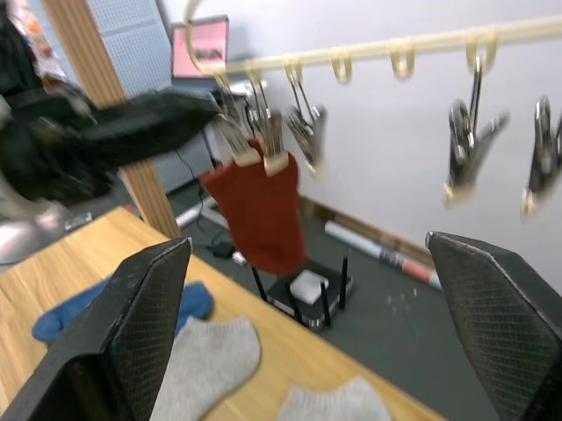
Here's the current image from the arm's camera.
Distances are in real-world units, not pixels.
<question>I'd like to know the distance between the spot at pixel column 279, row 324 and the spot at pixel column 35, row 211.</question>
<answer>Best guess: 25.0 cm.</answer>
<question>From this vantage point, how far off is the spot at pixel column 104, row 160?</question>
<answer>17.0 cm, roughly.</answer>
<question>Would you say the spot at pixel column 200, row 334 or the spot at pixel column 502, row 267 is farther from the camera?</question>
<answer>The spot at pixel column 200, row 334 is farther.</answer>
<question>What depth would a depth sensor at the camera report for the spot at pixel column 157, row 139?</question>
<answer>Somewhere near 16.5 cm.</answer>
